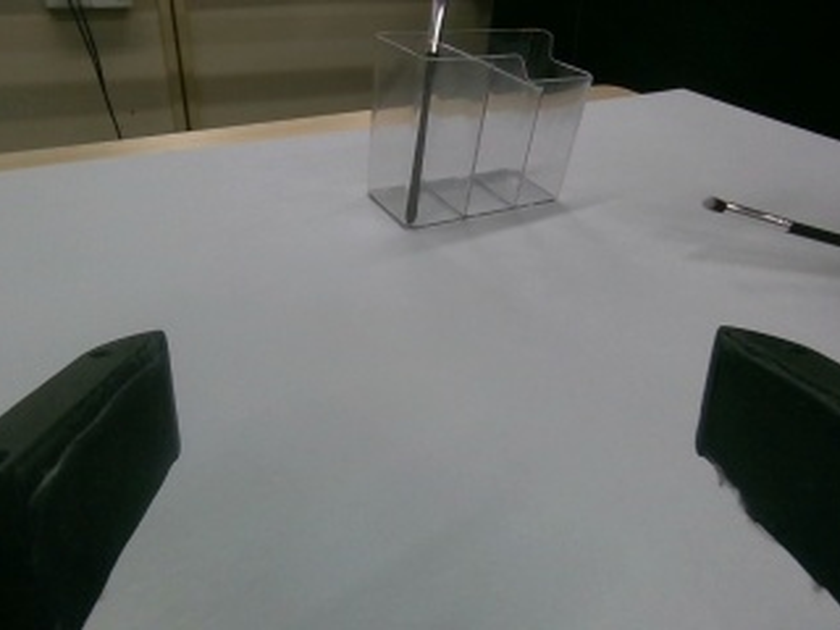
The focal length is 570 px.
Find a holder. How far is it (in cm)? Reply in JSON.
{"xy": [505, 101], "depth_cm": 32.6}
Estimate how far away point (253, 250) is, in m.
0.322
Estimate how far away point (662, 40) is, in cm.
123.4
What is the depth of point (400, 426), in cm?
22.6
